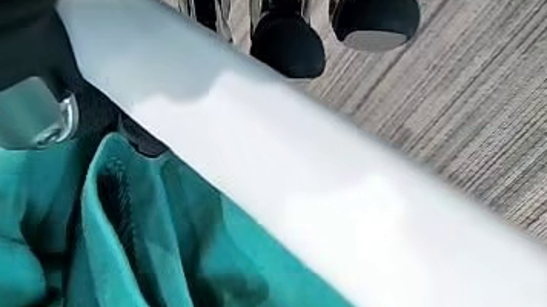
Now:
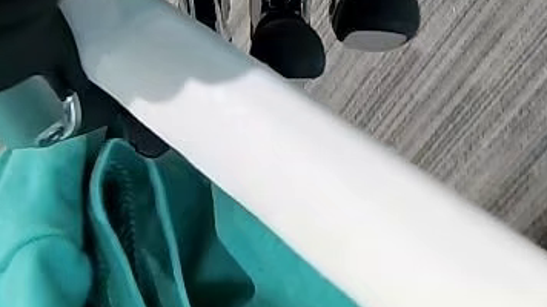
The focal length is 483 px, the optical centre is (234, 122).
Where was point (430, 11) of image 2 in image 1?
[430, 91]
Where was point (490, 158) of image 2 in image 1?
hidden
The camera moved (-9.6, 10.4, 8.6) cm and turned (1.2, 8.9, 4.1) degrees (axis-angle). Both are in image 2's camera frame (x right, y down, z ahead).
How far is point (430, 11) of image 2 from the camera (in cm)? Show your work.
In image 1: (430, 91)
Lens distortion: small
Without the rotation = (430, 91) rotated by (-1.2, -8.9, -4.1) degrees = (345, 92)
Shift in x = 345 - 430 = -85 px
Pixels from centre = 345 - 234 = 111 px
Depth = (focal length * move right - pixels from centre * move ahead) / shift = (483 * (-9.6) - 111 * 8.6) / (-85) = (-4636.8 - 954.6) / (-85) = -5591.4 / (-85) = 65.8 cm
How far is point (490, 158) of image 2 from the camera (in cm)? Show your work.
In image 1: hidden, so can't triangulate
Depth by eye ~ 66.6 cm
